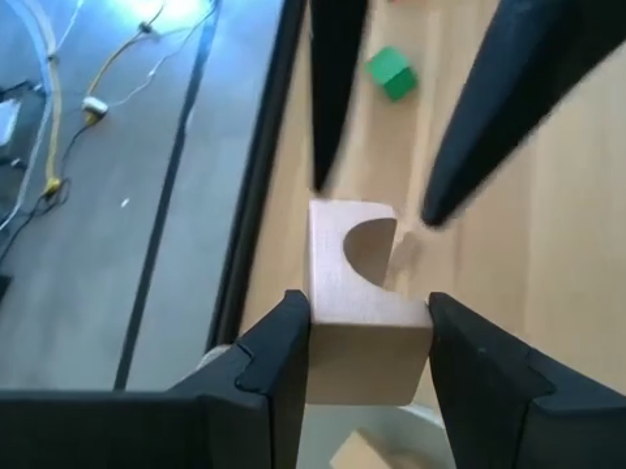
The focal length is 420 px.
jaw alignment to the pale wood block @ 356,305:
left 0.004 meters / up 0.004 meters
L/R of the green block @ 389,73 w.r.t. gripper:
right
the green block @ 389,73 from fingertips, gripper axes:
right 0.038 meters / up 0.066 meters / forward 0.306 meters
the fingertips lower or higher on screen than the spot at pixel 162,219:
lower
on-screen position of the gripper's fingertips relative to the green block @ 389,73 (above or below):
below
